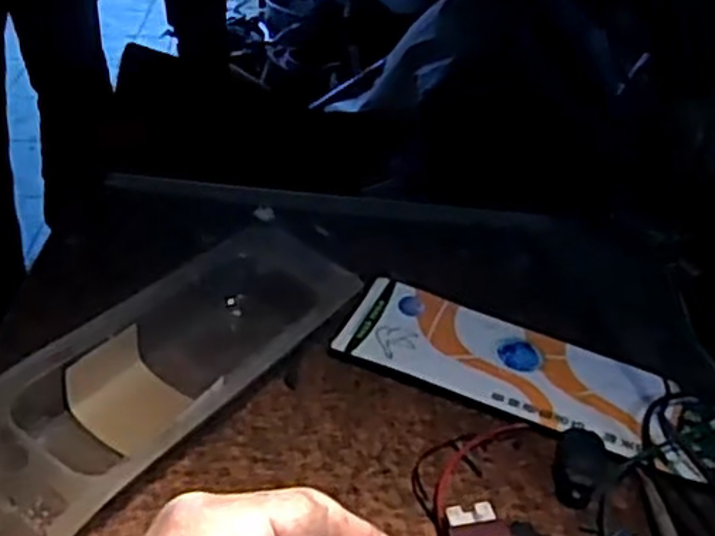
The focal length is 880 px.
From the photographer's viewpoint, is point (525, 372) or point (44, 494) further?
point (525, 372)

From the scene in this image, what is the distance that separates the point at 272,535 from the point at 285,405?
0.22 metres

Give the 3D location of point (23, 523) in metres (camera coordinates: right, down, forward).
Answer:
(-0.142, 0.108, 0.384)

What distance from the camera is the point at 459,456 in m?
0.48

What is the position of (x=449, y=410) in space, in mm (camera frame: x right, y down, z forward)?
(52, 80, 509)

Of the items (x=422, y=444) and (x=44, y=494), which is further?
(x=422, y=444)

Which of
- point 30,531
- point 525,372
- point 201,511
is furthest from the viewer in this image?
point 525,372

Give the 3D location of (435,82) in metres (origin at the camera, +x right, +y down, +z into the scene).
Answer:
(0.155, -0.368, 1.711)

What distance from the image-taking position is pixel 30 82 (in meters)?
1.68

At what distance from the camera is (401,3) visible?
218.6 cm

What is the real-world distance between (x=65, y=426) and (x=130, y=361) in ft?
0.17

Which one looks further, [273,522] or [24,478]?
[24,478]

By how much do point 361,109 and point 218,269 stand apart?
133.8cm

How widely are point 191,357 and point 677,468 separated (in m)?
0.28

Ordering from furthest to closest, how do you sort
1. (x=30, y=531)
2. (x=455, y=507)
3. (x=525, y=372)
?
1. (x=525, y=372)
2. (x=455, y=507)
3. (x=30, y=531)

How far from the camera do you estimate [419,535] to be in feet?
1.44

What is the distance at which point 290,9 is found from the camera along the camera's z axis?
2.76 meters

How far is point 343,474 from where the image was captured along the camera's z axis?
0.46 m

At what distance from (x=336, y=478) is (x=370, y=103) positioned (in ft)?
4.77

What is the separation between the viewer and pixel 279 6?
9.180 ft

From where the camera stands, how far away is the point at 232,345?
20.85 inches

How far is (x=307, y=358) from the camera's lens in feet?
1.74

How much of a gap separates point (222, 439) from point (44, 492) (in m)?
0.10
